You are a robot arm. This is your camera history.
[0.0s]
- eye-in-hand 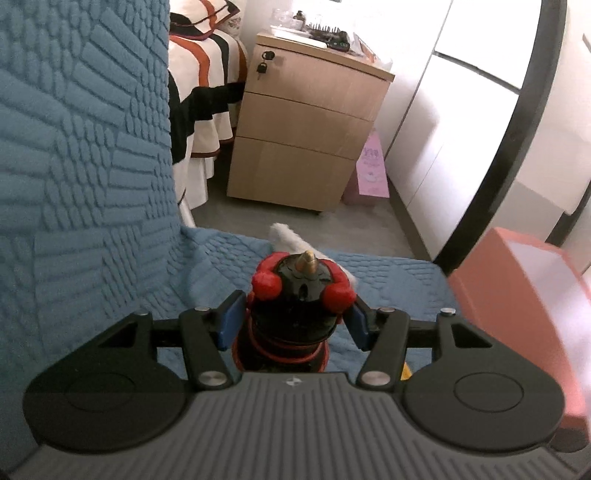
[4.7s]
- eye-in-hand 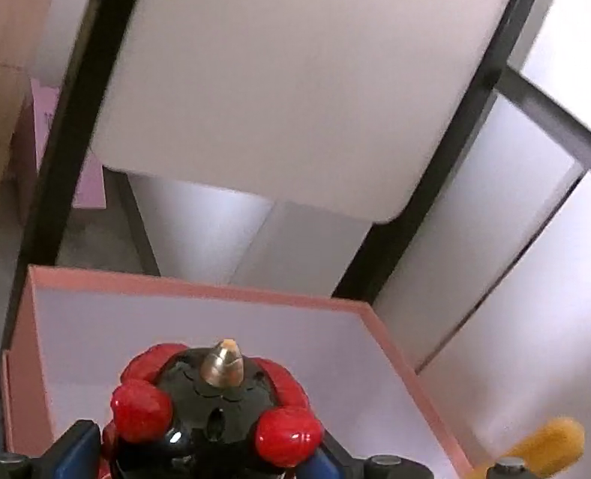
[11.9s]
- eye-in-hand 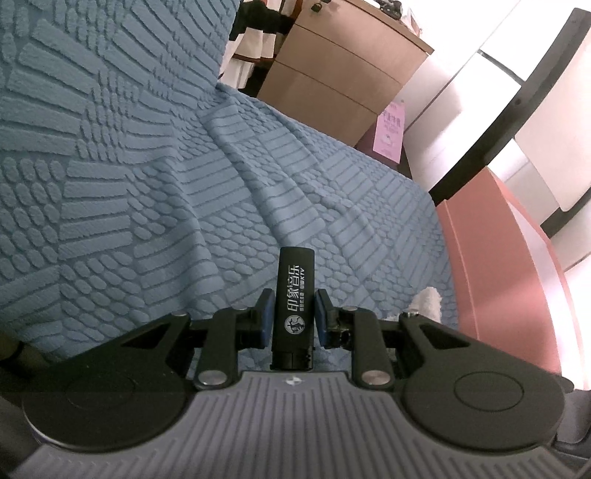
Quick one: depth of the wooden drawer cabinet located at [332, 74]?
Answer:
roughly 784 millimetres
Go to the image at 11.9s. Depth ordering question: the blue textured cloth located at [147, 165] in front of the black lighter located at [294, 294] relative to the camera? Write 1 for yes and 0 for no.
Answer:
0
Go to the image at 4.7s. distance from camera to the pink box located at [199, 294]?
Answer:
roughly 415 millimetres
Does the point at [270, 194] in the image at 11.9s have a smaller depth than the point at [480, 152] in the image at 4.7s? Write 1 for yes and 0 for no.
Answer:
1
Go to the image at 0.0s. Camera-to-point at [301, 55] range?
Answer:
roughly 636 millimetres
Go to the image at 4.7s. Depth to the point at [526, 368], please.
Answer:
roughly 434 millimetres
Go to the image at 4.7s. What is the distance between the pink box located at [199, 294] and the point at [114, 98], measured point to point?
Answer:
roughly 160 millimetres
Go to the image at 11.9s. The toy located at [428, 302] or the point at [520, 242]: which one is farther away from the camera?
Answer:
the point at [520, 242]
